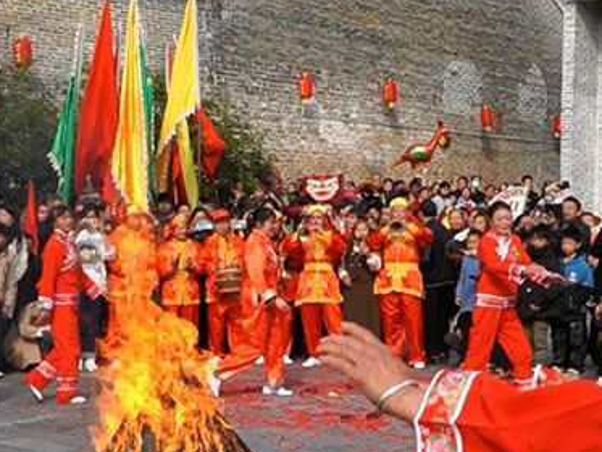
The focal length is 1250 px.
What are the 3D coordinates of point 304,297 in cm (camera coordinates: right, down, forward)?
(2, 69, 1212)

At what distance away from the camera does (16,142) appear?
50.0 ft

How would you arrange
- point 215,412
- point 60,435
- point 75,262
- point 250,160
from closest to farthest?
1. point 215,412
2. point 60,435
3. point 75,262
4. point 250,160

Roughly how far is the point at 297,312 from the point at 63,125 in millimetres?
3171

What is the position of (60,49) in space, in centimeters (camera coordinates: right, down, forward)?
(-377, -278, 1953)

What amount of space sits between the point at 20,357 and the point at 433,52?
17630mm

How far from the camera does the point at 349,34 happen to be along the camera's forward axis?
25.6m

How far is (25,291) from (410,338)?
3906 mm

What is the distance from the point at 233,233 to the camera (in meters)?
12.2

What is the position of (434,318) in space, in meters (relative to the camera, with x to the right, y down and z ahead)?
(1.42, 1.00, 13.69)

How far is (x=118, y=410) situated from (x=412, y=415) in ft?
14.6

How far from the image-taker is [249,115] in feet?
75.3

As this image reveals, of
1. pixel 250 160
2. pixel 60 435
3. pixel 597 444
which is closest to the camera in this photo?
pixel 597 444

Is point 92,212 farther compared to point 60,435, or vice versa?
point 92,212

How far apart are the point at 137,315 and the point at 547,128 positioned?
84.3ft

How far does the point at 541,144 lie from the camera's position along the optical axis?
102 feet

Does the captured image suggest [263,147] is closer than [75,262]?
No

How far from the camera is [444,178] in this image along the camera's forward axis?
27201mm

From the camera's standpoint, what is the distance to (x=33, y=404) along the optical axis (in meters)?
9.83

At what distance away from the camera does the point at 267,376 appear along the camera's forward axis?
10.8 m

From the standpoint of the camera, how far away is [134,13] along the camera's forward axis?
38.5ft

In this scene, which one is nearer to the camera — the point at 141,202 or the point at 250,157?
the point at 141,202

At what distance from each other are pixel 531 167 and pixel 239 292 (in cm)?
1992
